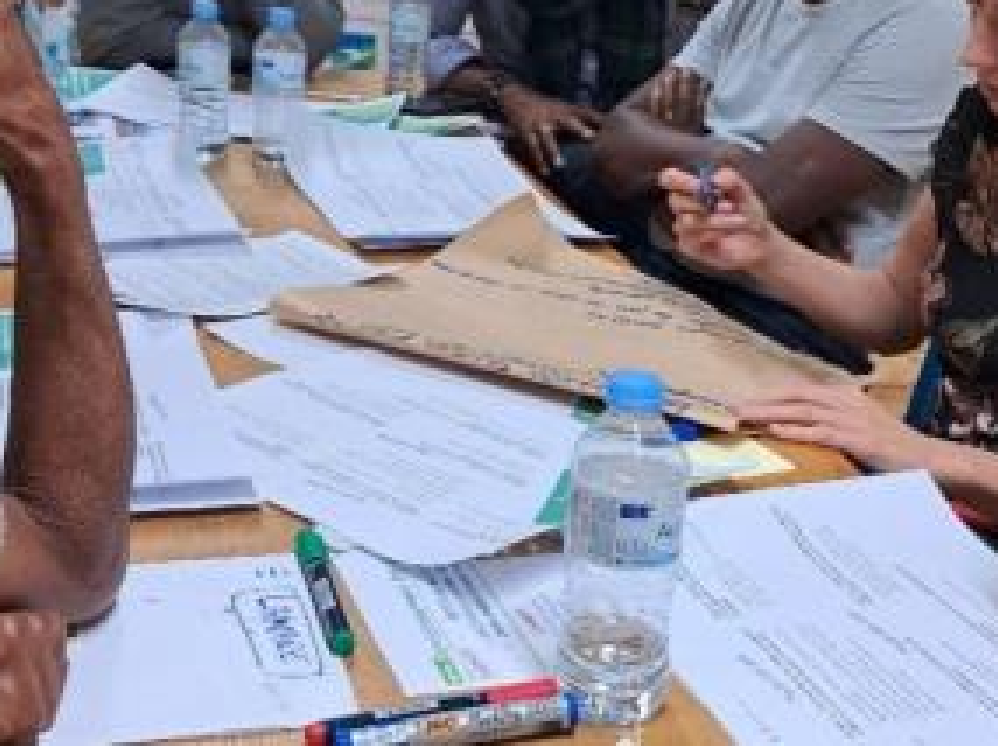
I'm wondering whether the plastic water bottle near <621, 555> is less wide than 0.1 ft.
No

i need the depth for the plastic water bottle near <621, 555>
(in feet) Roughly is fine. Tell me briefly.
The plastic water bottle near <621, 555> has a depth from the camera of 4 ft.

